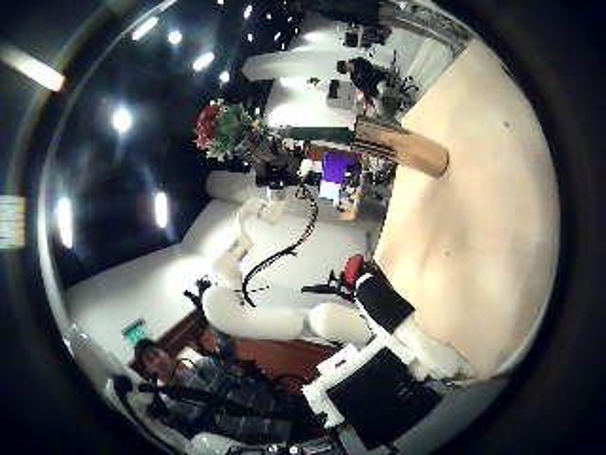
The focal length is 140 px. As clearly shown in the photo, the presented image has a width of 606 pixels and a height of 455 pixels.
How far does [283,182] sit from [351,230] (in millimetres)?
2790

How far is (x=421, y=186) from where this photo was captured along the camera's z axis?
0.405m

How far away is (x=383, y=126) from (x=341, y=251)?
2.636 m

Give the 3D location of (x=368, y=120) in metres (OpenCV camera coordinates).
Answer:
(0.188, -0.277, 0.311)

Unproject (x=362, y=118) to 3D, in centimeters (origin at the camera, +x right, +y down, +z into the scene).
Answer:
(17.2, -28.1, 31.2)

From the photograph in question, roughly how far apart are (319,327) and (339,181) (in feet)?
7.512

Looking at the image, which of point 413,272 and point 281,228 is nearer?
point 413,272

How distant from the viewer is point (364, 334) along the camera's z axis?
25.1cm

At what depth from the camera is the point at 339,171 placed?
7.293ft

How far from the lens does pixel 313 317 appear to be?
13.92 inches

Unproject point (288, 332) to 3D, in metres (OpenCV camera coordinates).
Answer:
(-0.024, 0.280, 0.318)

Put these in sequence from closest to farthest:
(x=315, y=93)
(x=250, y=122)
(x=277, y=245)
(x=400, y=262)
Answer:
(x=250, y=122) < (x=400, y=262) < (x=277, y=245) < (x=315, y=93)

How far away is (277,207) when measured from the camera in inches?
24.34

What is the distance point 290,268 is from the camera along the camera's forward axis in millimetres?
2522

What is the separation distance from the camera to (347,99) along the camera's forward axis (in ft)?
11.073

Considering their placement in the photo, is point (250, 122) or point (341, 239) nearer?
point (250, 122)

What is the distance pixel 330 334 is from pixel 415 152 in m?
0.515

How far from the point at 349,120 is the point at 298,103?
175.7 centimetres

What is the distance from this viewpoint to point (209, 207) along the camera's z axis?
10.735 feet

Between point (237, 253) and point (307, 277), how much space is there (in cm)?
219.0

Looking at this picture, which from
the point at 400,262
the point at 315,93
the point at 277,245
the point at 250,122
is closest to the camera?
the point at 250,122

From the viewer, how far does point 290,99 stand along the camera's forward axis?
386.3 centimetres

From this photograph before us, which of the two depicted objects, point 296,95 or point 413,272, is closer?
point 413,272
